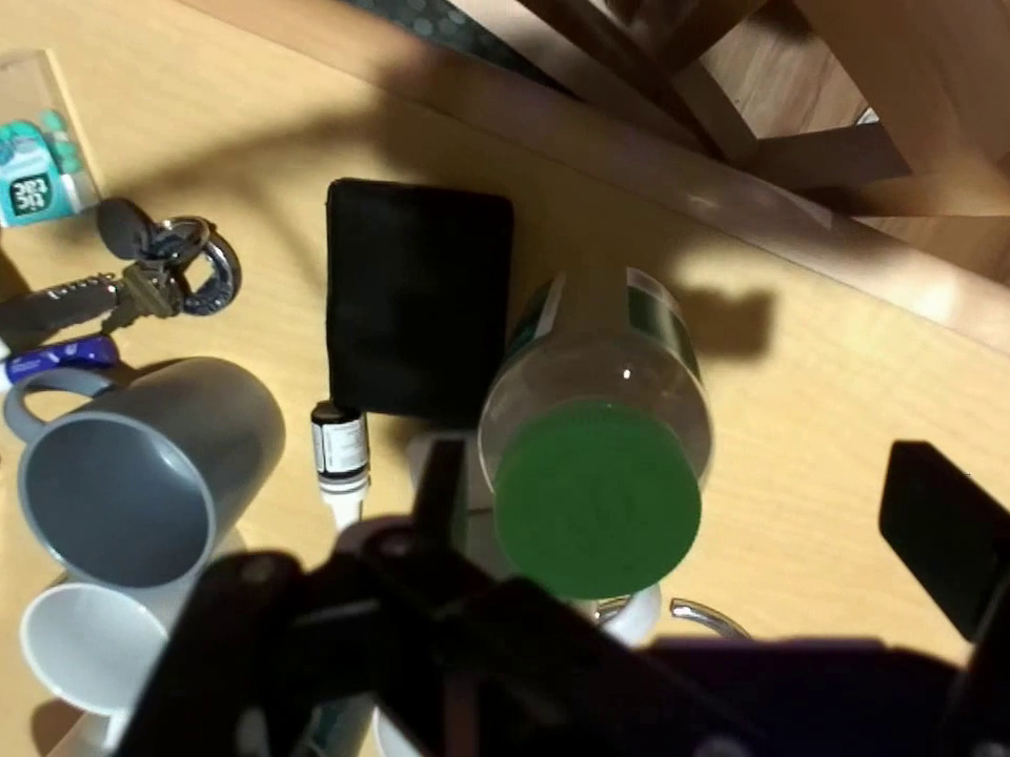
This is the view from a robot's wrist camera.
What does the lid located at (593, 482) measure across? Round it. 6cm
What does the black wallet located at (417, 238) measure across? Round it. 8cm
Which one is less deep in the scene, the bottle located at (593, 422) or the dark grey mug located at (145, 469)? the bottle
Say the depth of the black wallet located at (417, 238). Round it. 34cm
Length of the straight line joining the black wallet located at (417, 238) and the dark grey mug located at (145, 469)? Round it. 19cm
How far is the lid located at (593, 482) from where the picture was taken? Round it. 22cm
